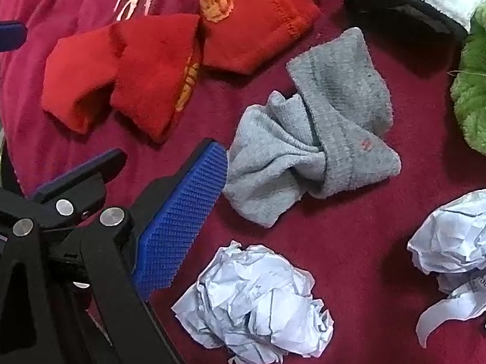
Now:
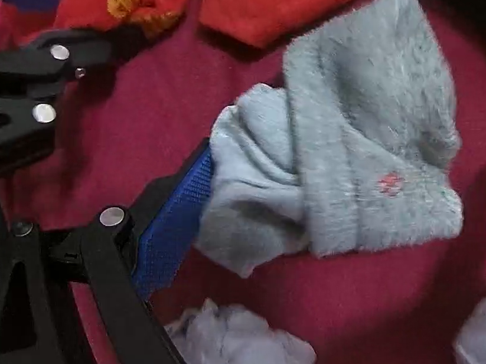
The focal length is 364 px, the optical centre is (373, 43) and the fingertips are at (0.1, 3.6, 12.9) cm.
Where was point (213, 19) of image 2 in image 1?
[214, 61]
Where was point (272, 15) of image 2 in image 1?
[254, 51]
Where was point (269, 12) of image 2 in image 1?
[252, 50]
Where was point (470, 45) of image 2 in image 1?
[387, 53]
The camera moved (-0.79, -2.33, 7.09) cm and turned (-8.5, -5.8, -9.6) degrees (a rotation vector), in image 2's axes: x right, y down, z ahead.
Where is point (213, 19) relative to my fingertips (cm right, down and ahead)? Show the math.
In image 1: (214, 61)
Lens distortion: too large to triangulate
Depth: about 12.3 cm
Right of the camera: about -5.8 cm
Down from the camera: about -0.9 cm
From the fingertips = (right, down, depth) - fingertips = (-5.8, -0.9, 12.3) - (0.1, 3.6, 12.9) = (-5.9, -4.5, -0.6) cm
Between the fingers? no
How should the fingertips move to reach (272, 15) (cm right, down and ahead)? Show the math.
In image 1: (254, 51)
Lens distortion: small
Without the rotation = (254, 51) rotated by (8.5, 5.8, 9.6) degrees = (297, -19)
Disparity in y = -19 - 15 = -34 px
Pixels from centre = -19 - 43 = -62 px
Depth = (focal length * move down - pixels from centre * move ahead) / disparity = (364 * (-2.33) - (-62) * 7.09) / (-34) = (-848.12 - (-439.58)) / (-34) = -408.54 / (-34) = 12.0 cm
Right of the camera = (x - centre x) * depth / focal length = (272 - 373) * 12.0 / 364 = -3.3 cm
Down from the camera = (y - centre y) * depth / focal length = (15 - 43) * 12.0 / 364 = -0.9 cm
From the fingertips = (right, down, depth) - fingertips = (-3.3, -0.9, 12.0) - (0.1, 3.6, 12.9) = (-3.4, -4.5, -0.9) cm
Between the fingers? no
